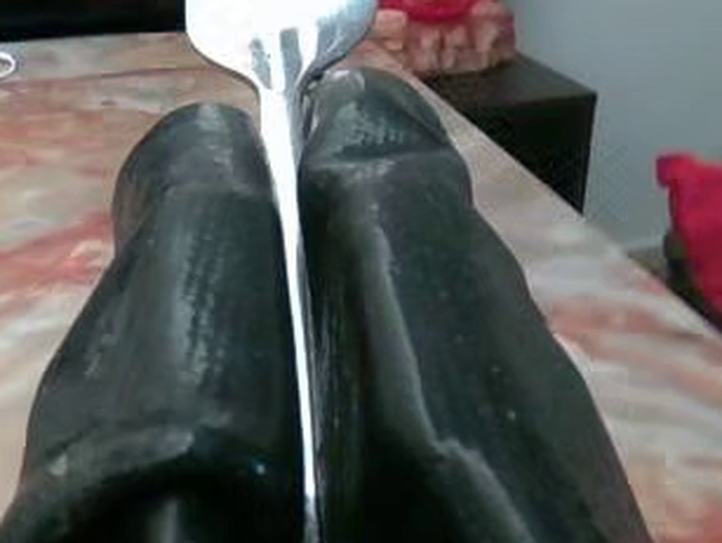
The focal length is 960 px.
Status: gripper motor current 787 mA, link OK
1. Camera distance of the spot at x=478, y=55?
about 137.0 cm
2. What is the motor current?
787 mA
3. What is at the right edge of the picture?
It is a bright red, fabric-like object, only partly in view.
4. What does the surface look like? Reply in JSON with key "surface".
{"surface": "tabletop with a cream and reddish marbled pattern"}
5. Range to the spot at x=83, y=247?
about 47.1 cm
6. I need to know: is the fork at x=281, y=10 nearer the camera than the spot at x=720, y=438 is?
yep
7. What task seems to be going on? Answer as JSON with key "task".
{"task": "holding a metal utensil, likely a fork, between the gripper fingers"}
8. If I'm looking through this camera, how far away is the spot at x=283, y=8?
about 10.9 cm
